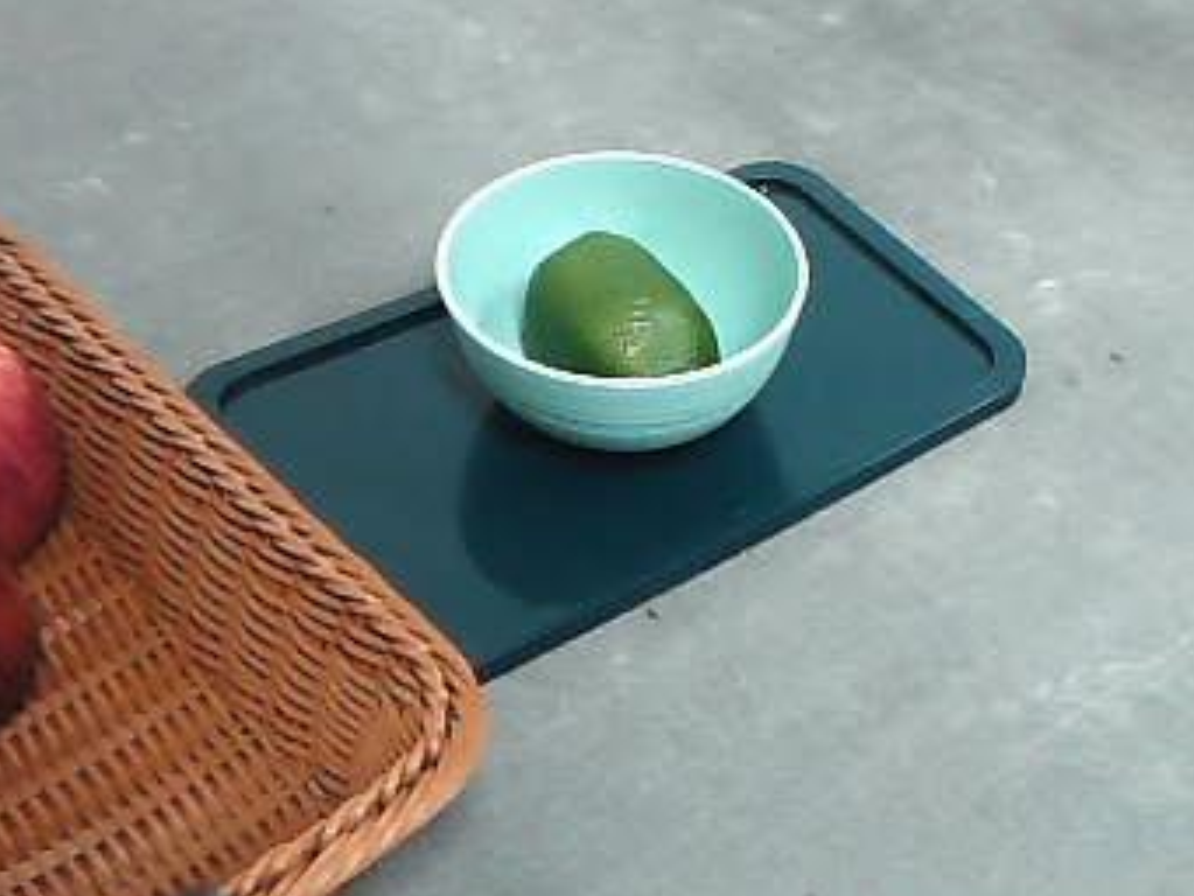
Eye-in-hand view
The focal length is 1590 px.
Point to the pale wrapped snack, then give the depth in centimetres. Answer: no pale wrapped snack in this image
Locate the dark-green avocado with one point. Answer: (614,309)
